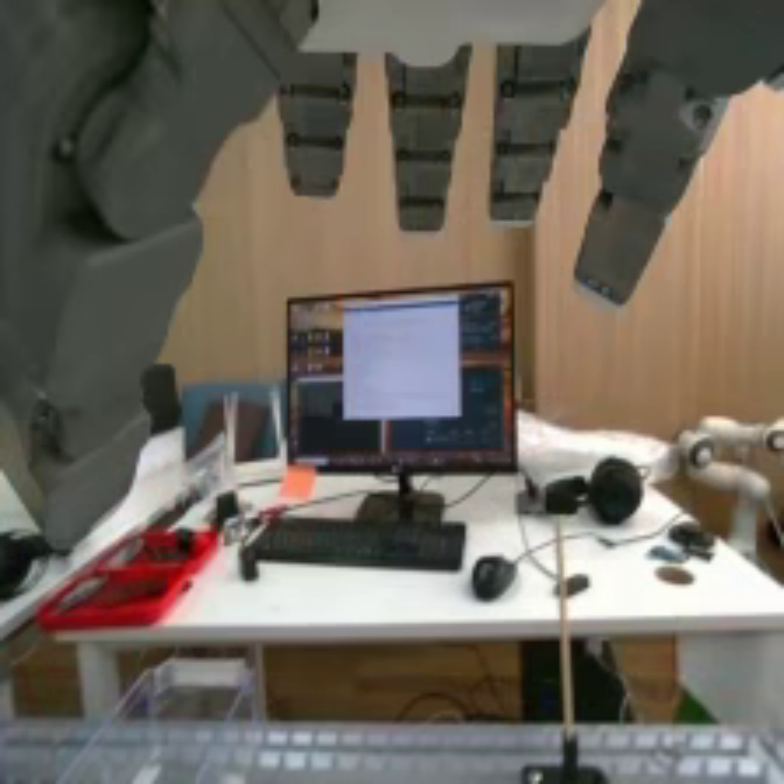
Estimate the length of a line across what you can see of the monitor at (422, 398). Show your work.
Real size ~ 52.2 cm
Edges: (287, 402), (511, 397)
Size in pixels = sqrt((511 - 287)**2 + (402 - 397)**2) = 224 px
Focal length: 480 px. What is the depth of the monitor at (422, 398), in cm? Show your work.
Depth = focal length * real size / size in pixels = 480 * 52.2 / 224 = 111.9 cm
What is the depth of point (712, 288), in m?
2.480
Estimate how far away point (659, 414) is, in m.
2.462
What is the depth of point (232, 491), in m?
1.170
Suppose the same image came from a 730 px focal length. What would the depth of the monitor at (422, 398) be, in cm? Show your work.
Depth = focal length * real size / size in pixels = 730 * 52.2 / 224 = 170.1 cm
